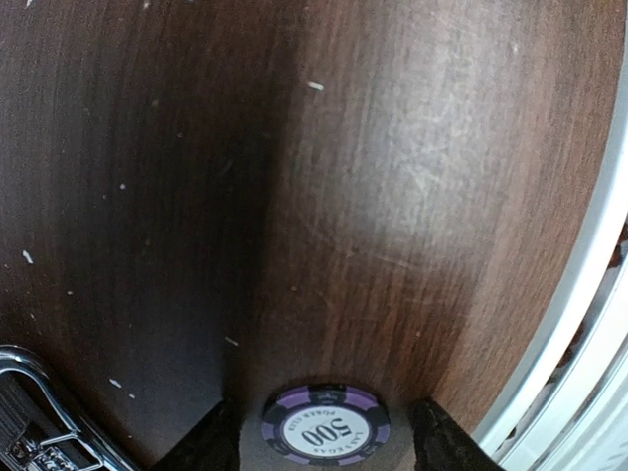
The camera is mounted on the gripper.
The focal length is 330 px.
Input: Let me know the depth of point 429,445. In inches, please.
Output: 2.9 in
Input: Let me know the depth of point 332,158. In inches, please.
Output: 2.6 in
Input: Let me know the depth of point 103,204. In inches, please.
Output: 2.8 in
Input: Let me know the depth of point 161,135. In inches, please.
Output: 2.6 in
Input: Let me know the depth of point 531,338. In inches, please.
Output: 3.2 in
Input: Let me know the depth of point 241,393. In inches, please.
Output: 3.5 in
